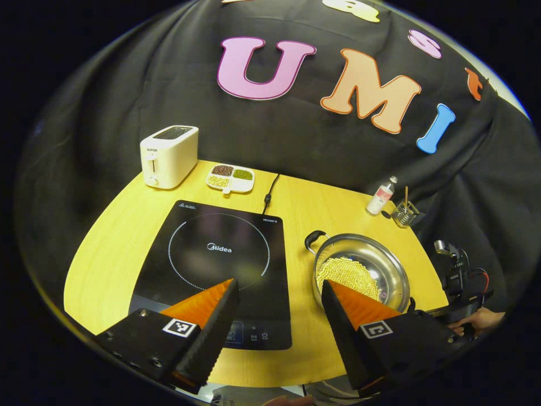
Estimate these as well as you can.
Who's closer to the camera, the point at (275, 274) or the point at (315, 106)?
the point at (275, 274)
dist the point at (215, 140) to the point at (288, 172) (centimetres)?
around 30.7 centimeters
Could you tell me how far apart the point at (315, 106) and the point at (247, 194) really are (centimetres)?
around 39.6 centimeters
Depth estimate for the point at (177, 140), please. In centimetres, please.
around 40.8 centimeters
